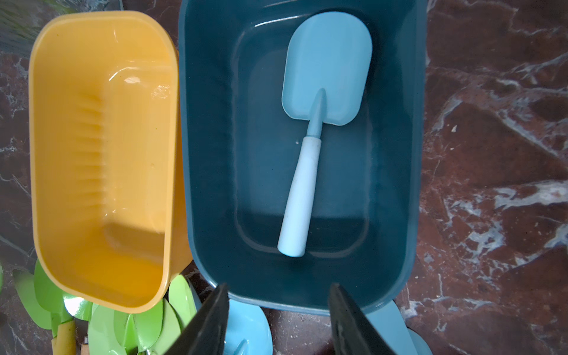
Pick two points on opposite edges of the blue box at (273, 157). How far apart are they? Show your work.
Physical span: about 16.6 cm
Opposite edges: (184, 157), (421, 157)
Apparent span = 421 - 184 = 237 px
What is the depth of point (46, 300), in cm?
29.3
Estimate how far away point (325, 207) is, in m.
0.199
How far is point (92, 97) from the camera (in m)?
0.241
